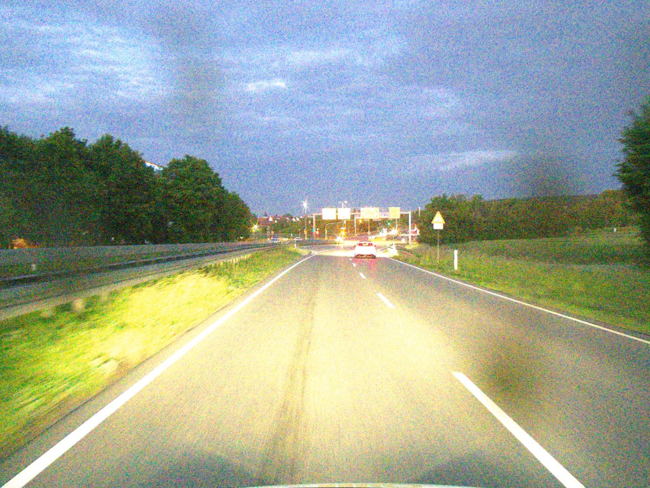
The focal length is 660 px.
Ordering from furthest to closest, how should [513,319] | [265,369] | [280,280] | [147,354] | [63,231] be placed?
[63,231] → [280,280] → [513,319] → [147,354] → [265,369]

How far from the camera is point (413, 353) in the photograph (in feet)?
29.6

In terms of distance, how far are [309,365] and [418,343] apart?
2441 mm

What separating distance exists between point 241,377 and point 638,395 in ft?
13.7

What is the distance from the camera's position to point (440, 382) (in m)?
7.29

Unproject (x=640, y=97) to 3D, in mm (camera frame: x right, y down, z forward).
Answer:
(12467, -5501, 25739)

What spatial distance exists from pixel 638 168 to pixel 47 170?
5301cm

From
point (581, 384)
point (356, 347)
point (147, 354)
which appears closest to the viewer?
point (581, 384)

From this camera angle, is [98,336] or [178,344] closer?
[98,336]

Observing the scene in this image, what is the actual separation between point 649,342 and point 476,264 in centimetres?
2513

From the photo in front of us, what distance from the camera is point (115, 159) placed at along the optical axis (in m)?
79.2

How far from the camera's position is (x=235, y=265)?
99.4 feet

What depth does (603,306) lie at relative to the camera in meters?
16.3

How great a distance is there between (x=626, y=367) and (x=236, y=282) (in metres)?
15.3

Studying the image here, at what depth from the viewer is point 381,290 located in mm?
20407

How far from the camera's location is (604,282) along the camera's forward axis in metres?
18.2

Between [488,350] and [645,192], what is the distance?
18615mm

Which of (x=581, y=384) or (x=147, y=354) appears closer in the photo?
(x=581, y=384)

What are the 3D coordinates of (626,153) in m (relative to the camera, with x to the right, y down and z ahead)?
(11.34, -3.24, 24.48)

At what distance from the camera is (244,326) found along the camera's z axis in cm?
1185

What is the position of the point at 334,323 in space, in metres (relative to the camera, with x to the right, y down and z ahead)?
(0.19, 1.41, 12.23)

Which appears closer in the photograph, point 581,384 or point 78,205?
point 581,384

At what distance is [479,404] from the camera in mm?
6272
